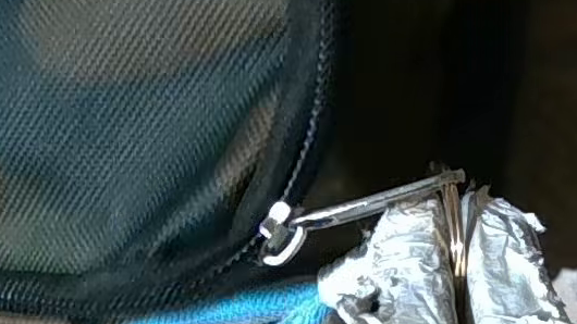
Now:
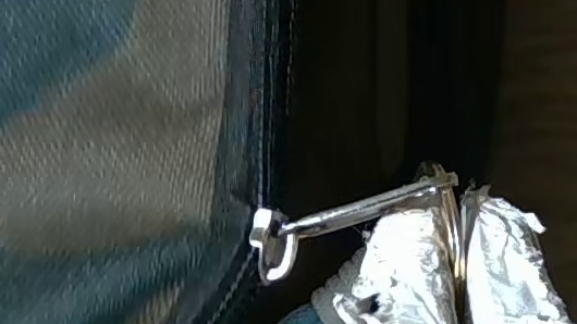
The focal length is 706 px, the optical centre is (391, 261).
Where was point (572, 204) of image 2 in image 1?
out of view
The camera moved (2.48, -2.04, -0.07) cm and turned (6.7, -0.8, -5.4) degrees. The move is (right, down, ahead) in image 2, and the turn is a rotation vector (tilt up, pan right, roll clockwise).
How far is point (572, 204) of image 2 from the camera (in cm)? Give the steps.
Match in image 1: out of view, so can't triangulate
Depth by eye ≈ 24.3 cm
